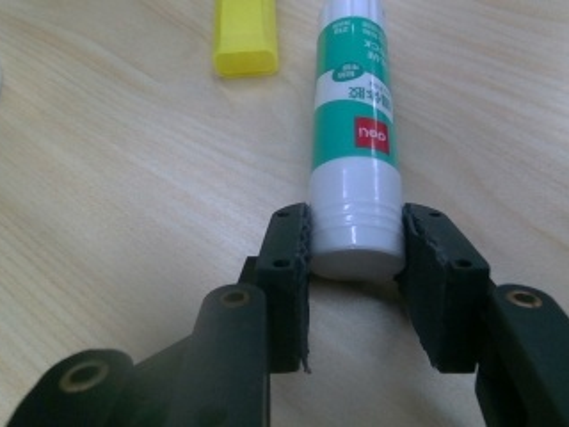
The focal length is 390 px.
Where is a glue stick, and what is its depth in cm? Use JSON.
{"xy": [354, 198], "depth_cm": 8.6}
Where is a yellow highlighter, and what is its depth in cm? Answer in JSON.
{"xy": [244, 57], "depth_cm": 14.0}
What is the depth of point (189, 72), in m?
0.150
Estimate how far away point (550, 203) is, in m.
0.123
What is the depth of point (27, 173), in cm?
12.9
